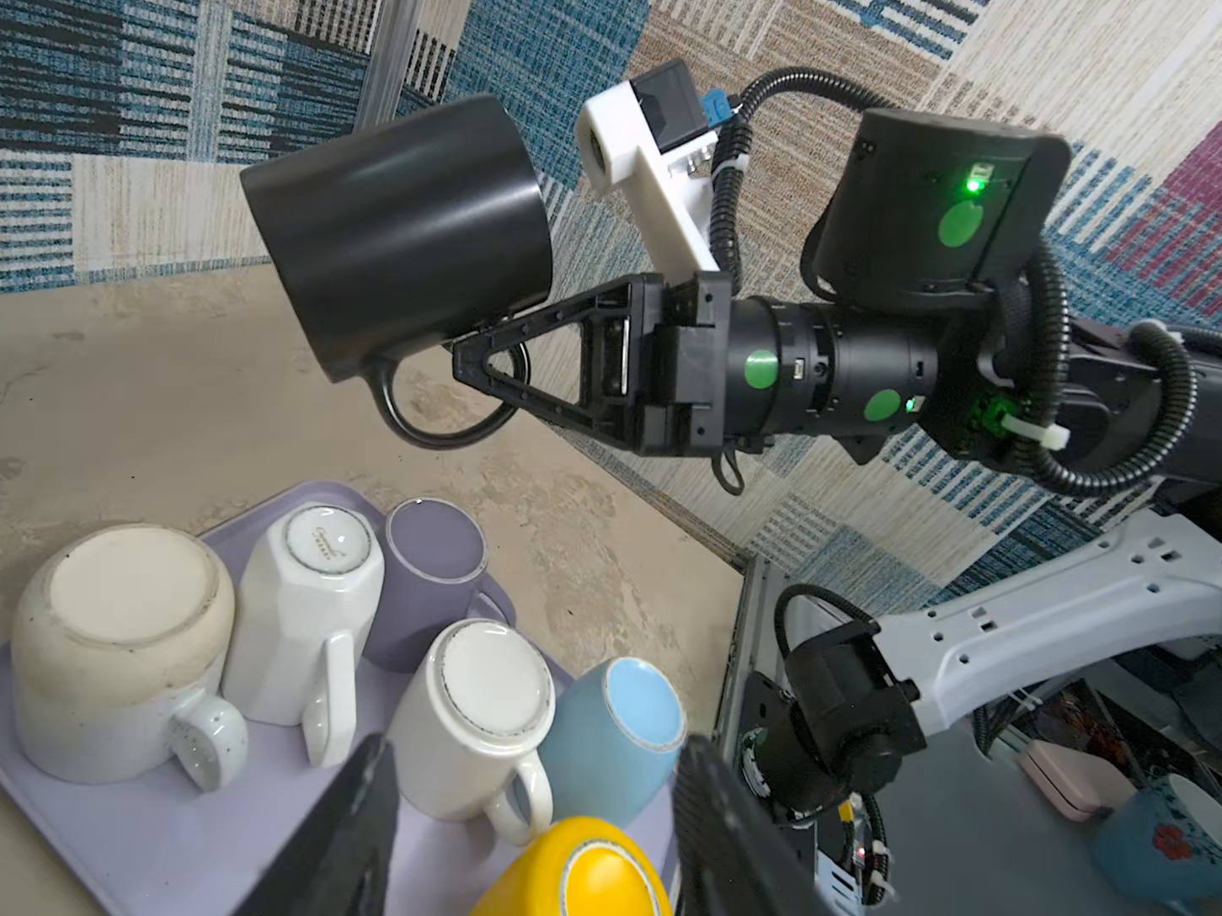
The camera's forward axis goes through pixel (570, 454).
Can you work out the 3D position of the handle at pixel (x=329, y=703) relative to the camera? Please use x forward, y left, z up and give the numbers in m.
=> (0.307, 0.114, -0.132)
